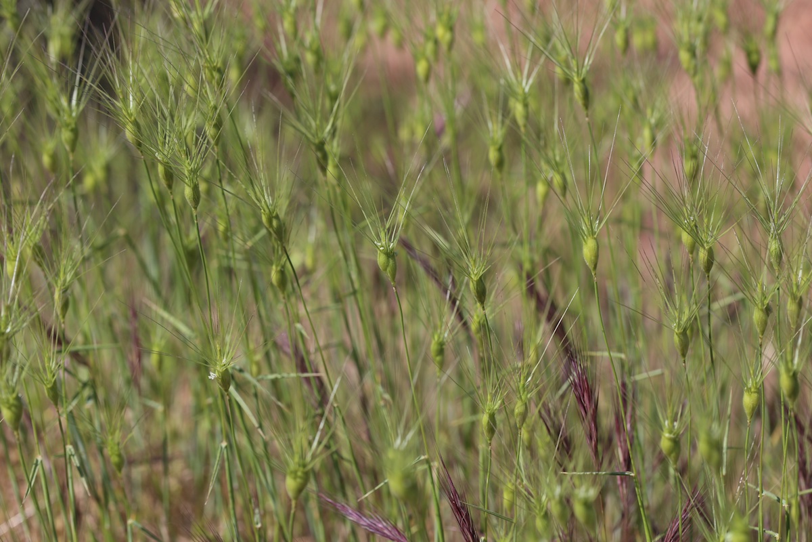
The picture puts the oval seed pod @ <399, 475> at a depth of 35.2 centimetres.
Along the camera's viewing axis, the surface at <754, 364> is 38.7 centimetres out.
Looking through the camera, the surface at <580, 383> is about 41.7 centimetres away.
A string stretched from the oval seed pod @ <399, 475> to the surface at <187, 158> would measure 12.5 centimetres.
The distance from the camera to the surface at <187, 158> comes out to 40.9 centimetres.
In the real scene, the surface at <580, 383> and the surface at <754, 364> are separated by 5.6 centimetres, point to point.
